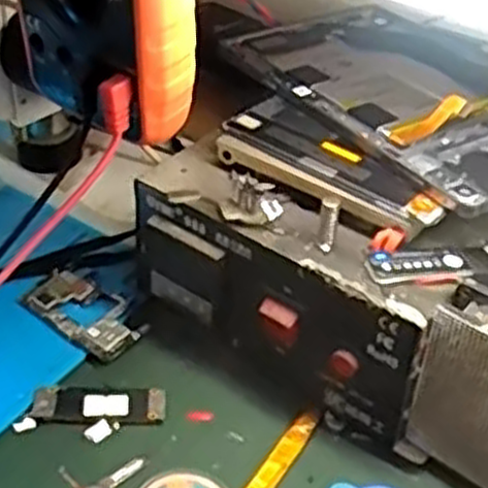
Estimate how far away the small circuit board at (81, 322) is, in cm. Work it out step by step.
Edges: (42, 279), (131, 346)
Actual size ≈ 6.3 cm
Apparent size = sqrt((131 - 42)^2 + (346 - 279)^2) = 111 px
Focal length ≈ 830 px
Depth = focal length * actual size / apparent size = 830 * 6.3 / 111 = 47.1 cm
